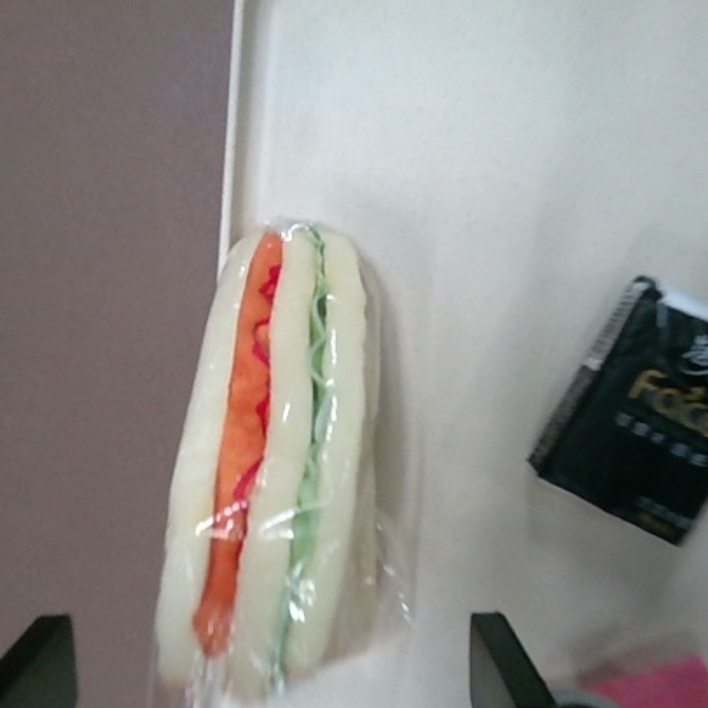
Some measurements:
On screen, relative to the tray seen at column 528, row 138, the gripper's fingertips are lower.
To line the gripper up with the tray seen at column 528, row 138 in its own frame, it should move 7.9 centimetres to the right and 12.7 centimetres up.
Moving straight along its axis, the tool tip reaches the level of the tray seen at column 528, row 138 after 8.8 centimetres.
